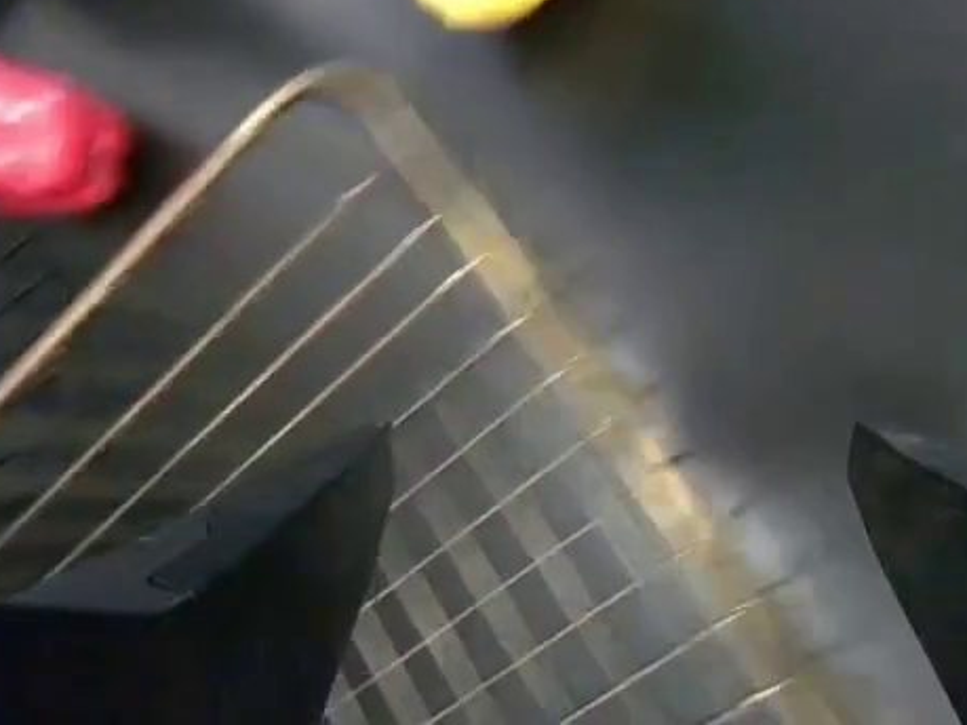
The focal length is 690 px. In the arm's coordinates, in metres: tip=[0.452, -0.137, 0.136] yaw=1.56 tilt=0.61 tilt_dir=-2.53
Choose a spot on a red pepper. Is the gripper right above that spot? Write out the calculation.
Red pepper: at (17, 144)
Going straight down, the gripper lands at: (758, 448)
Offset right in the image ≈ -0.294 m
Offset up in the image ≈ 0.127 m
Image right, in the arm's axes = (cos(yaw), sin(yaw)) = (cos(1.56), sin(1.56)) = (0.011, 1.000)
Image up, in the arm's axes = (-sin(yaw), cos(yaw)) = (-1.000, 0.011)
Move = offset right * image right + offset up * image up = -0.294 * (0.011, 1.000) + 0.127 * (-1.000, 0.011) = (-0.130, -0.293) m
Goal = tip + move = (0.452, -0.137) + (-0.130, -0.293) = (0.322, -0.430) m
Distance to move = sqrt((-0.130)^2 + (-0.293)^2) = 0.321 m
Lined up (within 0.02 m)? 0.321 >= 0.02, so no
